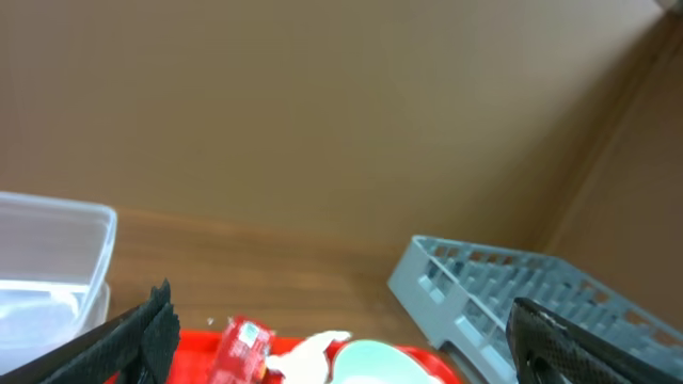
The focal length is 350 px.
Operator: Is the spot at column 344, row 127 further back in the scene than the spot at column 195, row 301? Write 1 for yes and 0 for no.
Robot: 1
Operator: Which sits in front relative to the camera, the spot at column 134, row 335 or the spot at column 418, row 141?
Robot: The spot at column 134, row 335.
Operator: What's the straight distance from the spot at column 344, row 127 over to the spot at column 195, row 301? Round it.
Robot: 15 in.
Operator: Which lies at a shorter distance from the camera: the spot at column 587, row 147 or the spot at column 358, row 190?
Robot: The spot at column 358, row 190.
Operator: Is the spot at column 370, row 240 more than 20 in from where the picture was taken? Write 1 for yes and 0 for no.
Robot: 1
